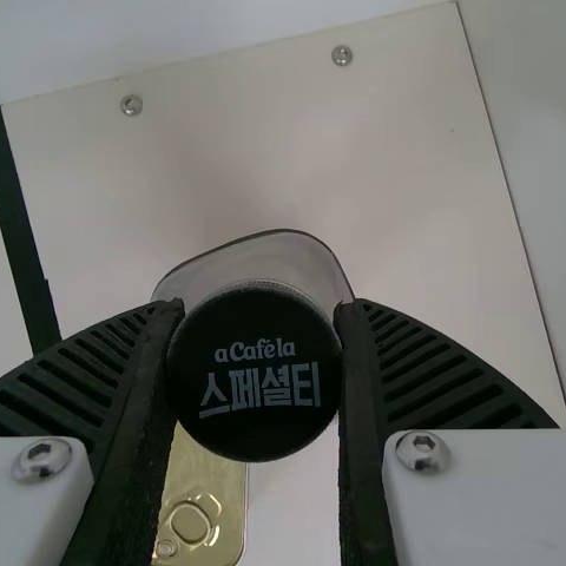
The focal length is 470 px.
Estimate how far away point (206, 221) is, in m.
0.293
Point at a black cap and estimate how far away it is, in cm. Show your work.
Pixel: (255, 354)
Edges: (254, 282), (254, 460)
Span in the image = 460 - 282 = 178 px
Actual span ≈ 3.8 cm
Depth = focal length × actual span / span in the image = 470 × 3.8 / 178 = 10.0 cm
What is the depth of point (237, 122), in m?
0.296
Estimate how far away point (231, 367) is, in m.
0.098
